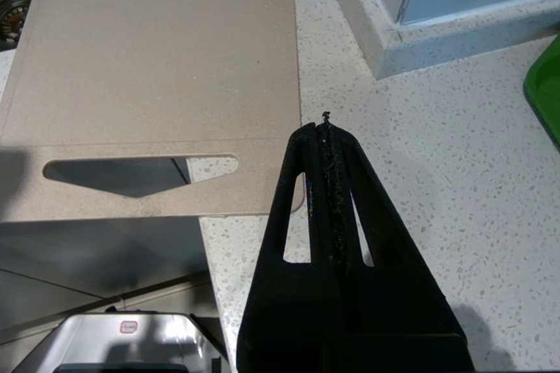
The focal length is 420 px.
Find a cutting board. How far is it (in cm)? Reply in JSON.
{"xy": [153, 75], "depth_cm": 37.2}
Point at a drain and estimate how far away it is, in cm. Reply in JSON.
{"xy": [6, 16], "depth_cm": 66.8}
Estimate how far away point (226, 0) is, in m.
0.407
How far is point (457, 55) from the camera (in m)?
0.374
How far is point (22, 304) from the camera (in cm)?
87.1
